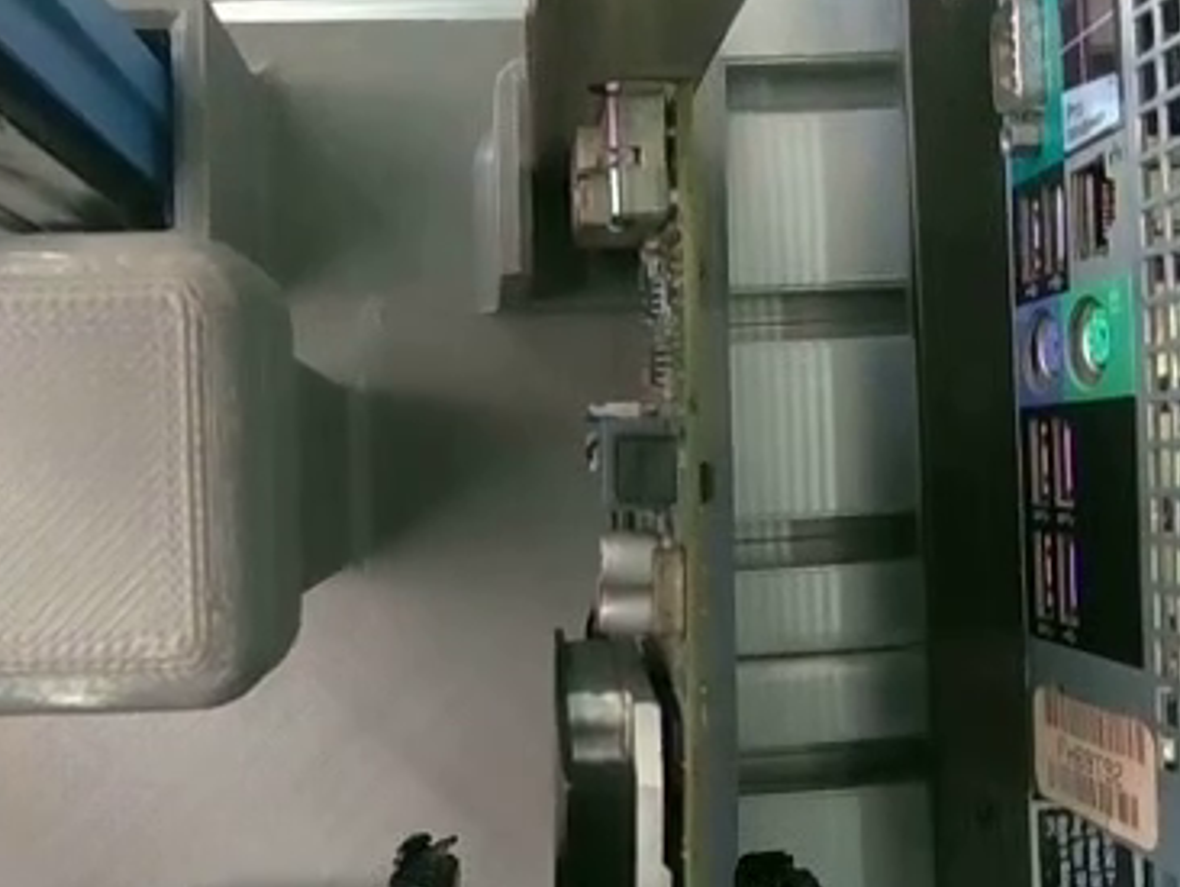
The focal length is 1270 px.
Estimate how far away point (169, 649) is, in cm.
7.4
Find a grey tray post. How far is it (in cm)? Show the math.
Pixel: (37, 478)
Edge pixels: (32, 240), (47, 711)
Size in pixels = √((47 − 32)² + (711 − 240)²) = 471 px
Real size ≈ 2.8 cm
Distance = focal length × real size ÷ size in pixels = 1270 × 2.8 ÷ 471 = 7.5 cm
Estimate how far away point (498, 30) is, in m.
0.213
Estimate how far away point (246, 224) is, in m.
0.192
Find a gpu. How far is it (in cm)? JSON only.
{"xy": [614, 788], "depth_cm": 14.2}
